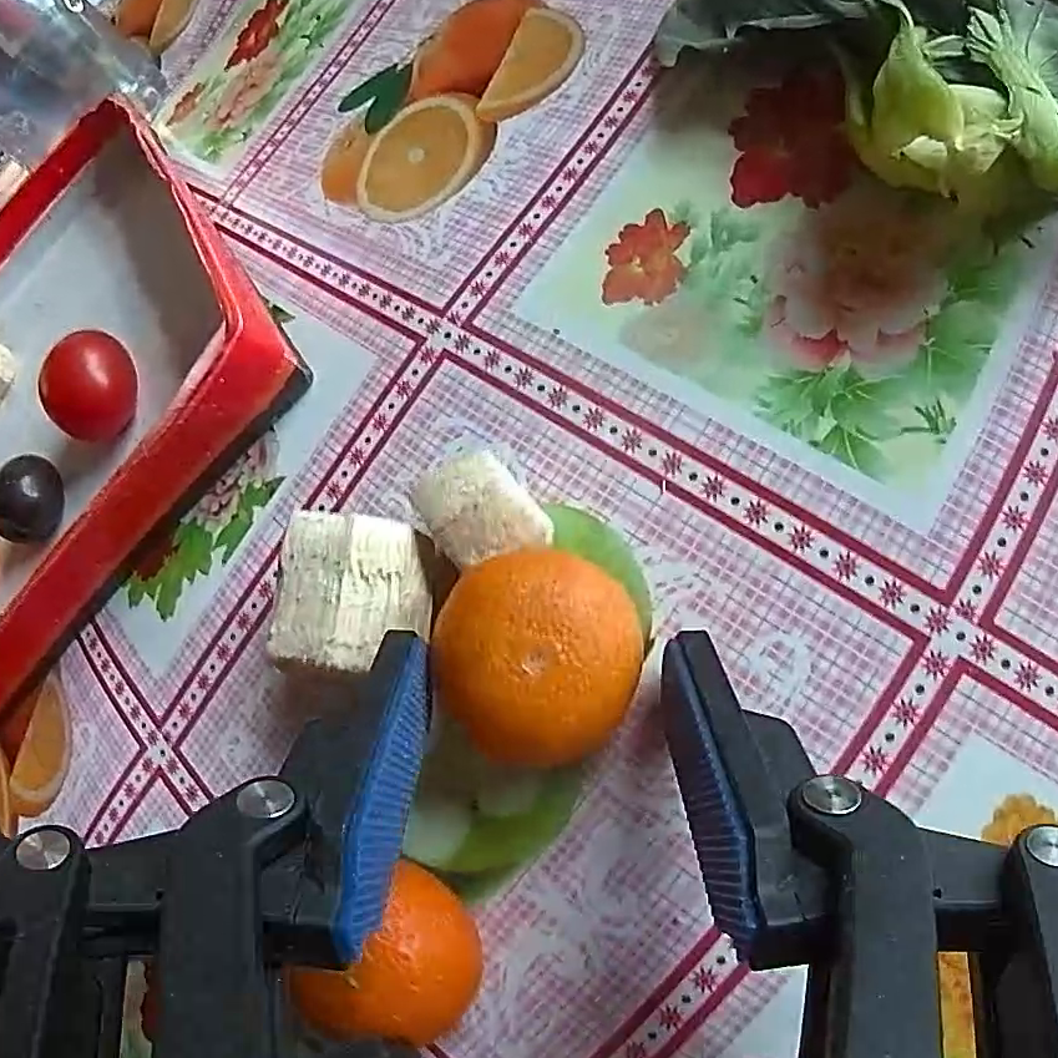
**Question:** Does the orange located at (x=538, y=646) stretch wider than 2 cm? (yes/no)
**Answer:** yes

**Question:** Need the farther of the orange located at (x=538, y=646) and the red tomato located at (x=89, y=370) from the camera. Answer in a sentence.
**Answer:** Checking the orange located at (x=538, y=646) against the red tomato located at (x=89, y=370), the farther from the camera turns out to be the red tomato.

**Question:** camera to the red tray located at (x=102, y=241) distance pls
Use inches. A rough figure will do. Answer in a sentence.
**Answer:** From the lens, the red tray located at (x=102, y=241) is about 10 in away.

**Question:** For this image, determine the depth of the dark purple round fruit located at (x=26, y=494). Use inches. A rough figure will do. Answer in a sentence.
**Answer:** The distance from the camera to the dark purple round fruit located at (x=26, y=494) is 7 in.

